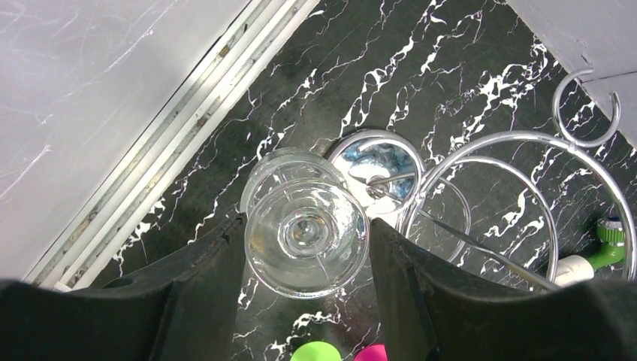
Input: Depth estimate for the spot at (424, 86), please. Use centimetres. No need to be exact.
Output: about 42 centimetres
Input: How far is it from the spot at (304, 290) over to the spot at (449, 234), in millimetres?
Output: about 370 millimetres
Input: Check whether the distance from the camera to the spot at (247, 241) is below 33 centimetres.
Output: yes
